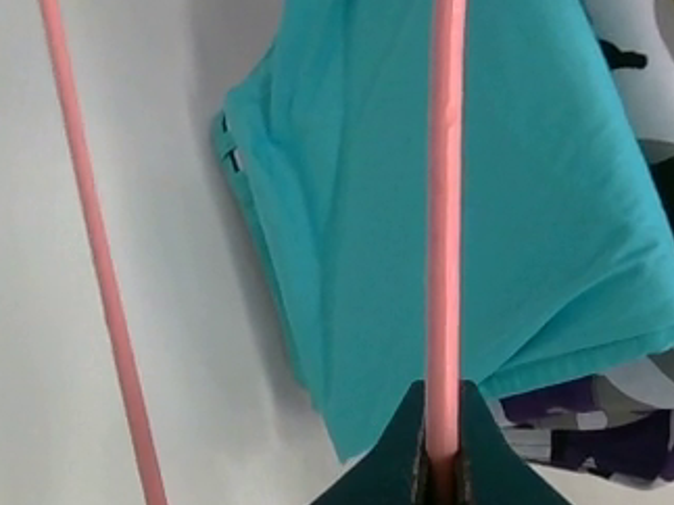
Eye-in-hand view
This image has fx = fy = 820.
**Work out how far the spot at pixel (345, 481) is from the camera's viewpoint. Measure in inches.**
From where the picture was taken, the spot at pixel (345, 481) is about 4 in away.

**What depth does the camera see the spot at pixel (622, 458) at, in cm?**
The spot at pixel (622, 458) is at a depth of 43 cm.

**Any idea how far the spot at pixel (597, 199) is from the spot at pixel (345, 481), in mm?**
The direct distance between the spot at pixel (597, 199) and the spot at pixel (345, 481) works out to 235 mm.

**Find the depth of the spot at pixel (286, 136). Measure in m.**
The camera sees the spot at pixel (286, 136) at a depth of 0.47 m.

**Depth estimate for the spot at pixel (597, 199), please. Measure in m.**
The spot at pixel (597, 199) is at a depth of 0.30 m.

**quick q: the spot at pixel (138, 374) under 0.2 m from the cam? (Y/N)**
N

